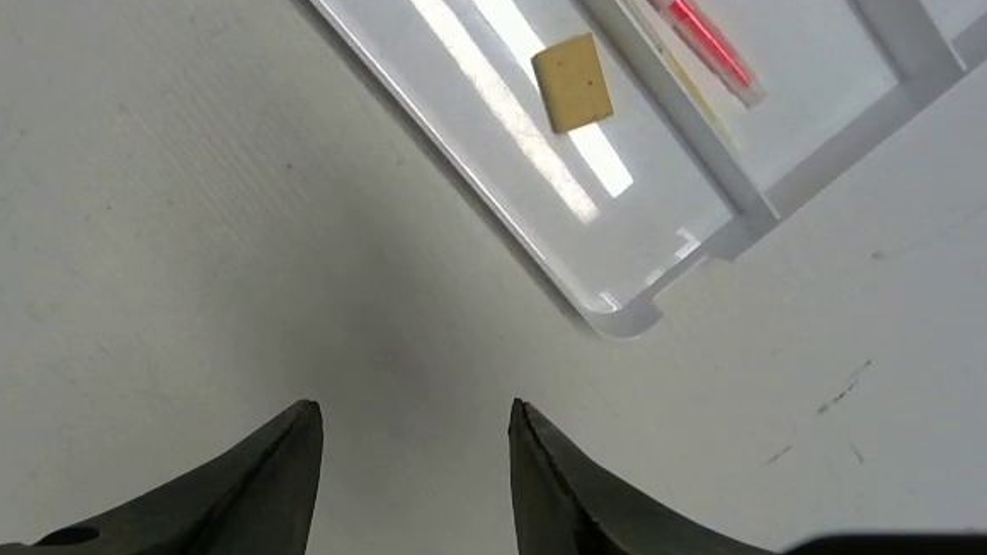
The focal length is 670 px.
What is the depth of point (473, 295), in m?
0.30
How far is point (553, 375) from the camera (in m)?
0.31
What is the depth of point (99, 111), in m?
0.27
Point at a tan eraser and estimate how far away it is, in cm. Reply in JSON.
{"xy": [569, 67], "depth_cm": 25.6}
